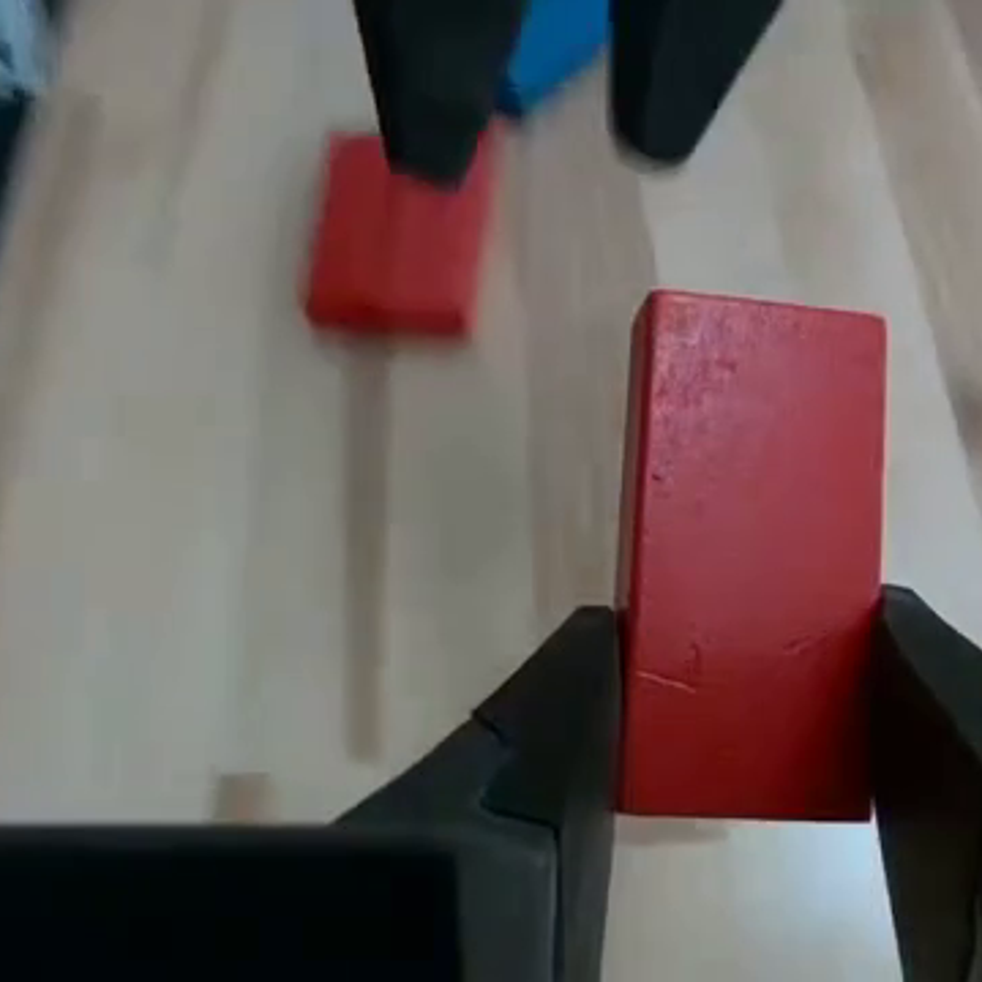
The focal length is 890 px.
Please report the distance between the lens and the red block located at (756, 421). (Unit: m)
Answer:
0.106 meters
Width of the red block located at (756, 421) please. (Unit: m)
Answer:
0.030 meters
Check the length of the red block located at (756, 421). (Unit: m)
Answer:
0.061 meters
